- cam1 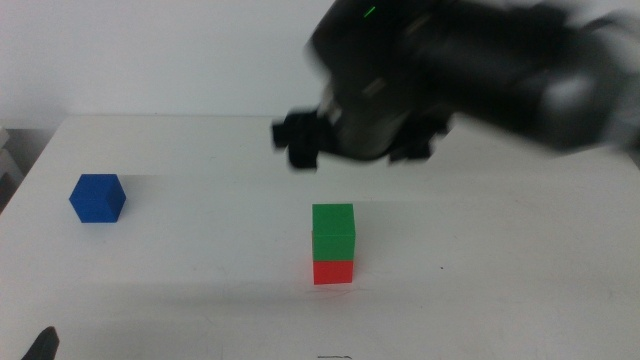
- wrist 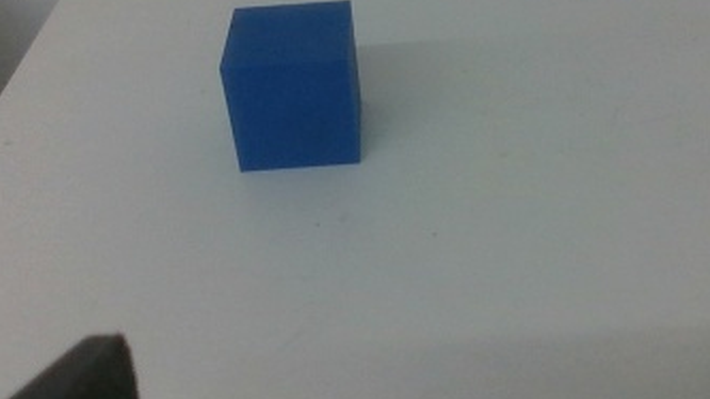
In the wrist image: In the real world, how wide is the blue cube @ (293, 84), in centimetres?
It measures about 5.3 cm.
